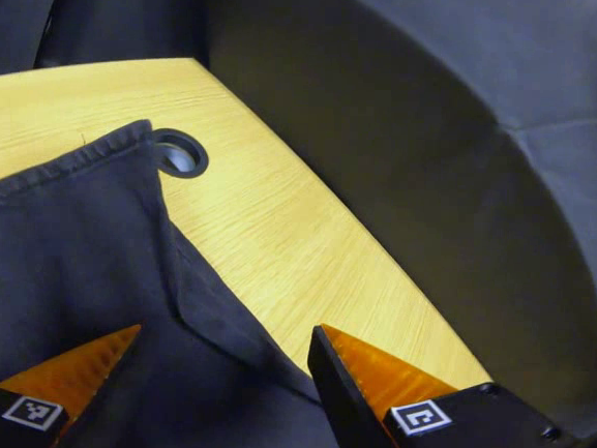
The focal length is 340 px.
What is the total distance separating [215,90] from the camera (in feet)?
1.08

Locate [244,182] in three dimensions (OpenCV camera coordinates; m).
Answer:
(-0.043, -0.038, 0.263)

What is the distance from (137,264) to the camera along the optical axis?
153mm

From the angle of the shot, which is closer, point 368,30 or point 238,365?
point 238,365

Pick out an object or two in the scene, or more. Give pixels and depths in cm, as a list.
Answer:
- jeans (46, 269): 11.7 cm
- table (284, 229): 26.0 cm

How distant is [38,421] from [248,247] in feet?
0.60

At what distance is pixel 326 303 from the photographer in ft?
0.79

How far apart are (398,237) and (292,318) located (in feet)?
0.52

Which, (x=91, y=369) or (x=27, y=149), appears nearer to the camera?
(x=91, y=369)

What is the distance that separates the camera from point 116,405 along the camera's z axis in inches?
3.29

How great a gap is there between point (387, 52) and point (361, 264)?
0.21 metres

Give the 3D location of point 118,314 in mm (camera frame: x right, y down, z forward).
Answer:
(-82, 50, 133)

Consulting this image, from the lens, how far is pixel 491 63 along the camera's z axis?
0.19 m

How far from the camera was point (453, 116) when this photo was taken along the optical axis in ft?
0.74

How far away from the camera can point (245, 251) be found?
0.22m

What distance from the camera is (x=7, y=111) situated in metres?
0.15

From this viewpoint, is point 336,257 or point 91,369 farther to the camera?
point 336,257

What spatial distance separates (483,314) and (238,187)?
291 mm
